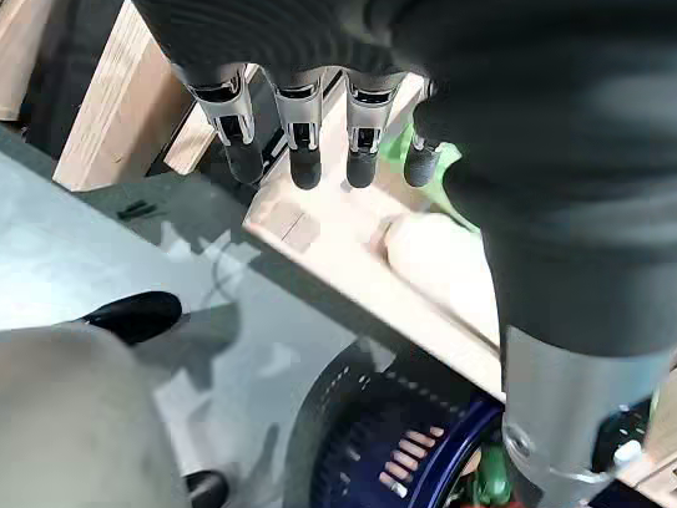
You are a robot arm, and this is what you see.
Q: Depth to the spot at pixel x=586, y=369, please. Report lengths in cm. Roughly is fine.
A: around 7 cm
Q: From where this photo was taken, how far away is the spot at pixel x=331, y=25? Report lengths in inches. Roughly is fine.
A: around 3 in
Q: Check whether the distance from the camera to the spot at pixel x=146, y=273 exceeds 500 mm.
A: yep
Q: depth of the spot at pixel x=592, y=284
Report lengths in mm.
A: around 61 mm
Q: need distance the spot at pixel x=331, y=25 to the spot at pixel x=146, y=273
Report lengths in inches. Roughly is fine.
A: around 24 in
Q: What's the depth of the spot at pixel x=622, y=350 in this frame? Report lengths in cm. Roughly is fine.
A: around 7 cm
